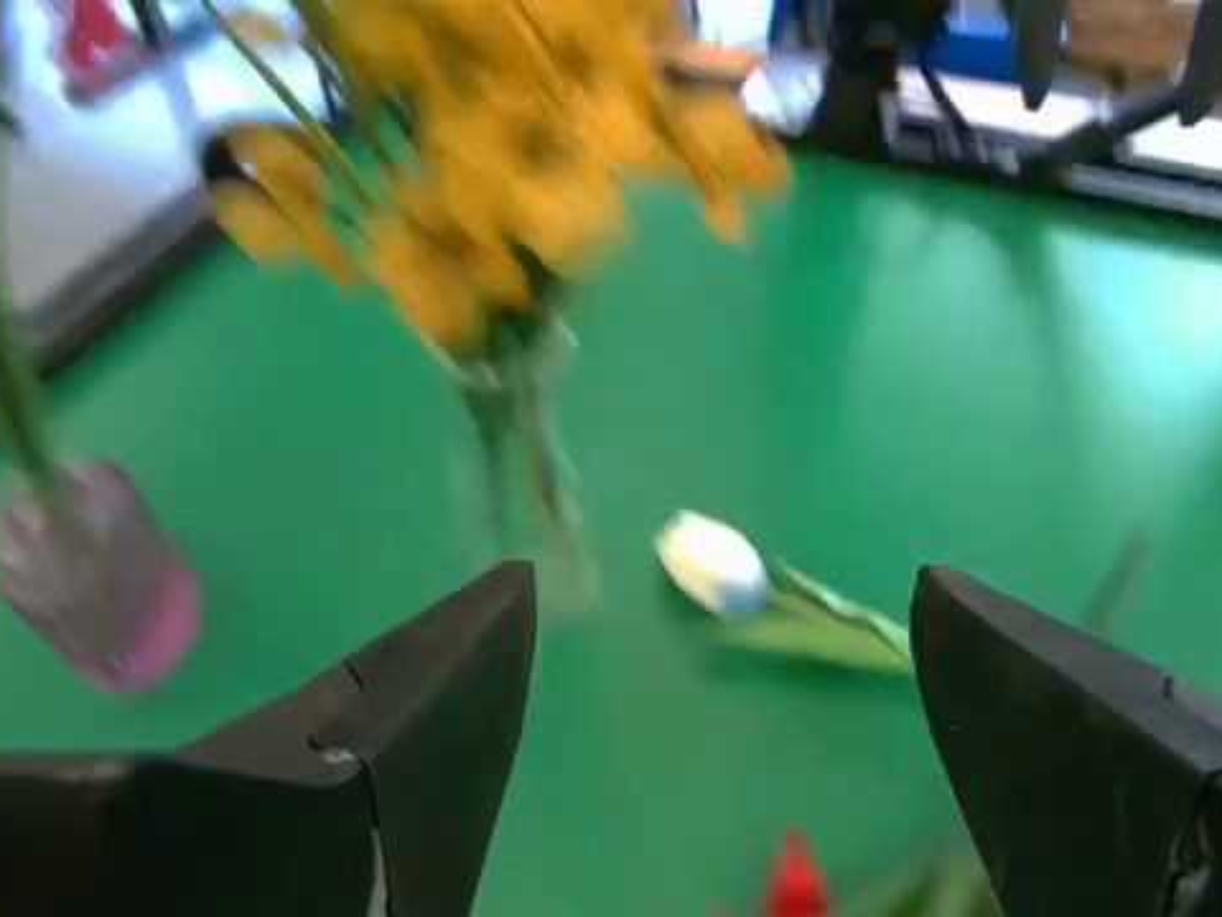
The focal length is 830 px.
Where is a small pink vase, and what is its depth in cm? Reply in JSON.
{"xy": [95, 576], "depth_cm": 31.0}
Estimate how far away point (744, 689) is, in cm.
35.2
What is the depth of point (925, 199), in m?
0.61
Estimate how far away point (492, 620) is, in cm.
9.2
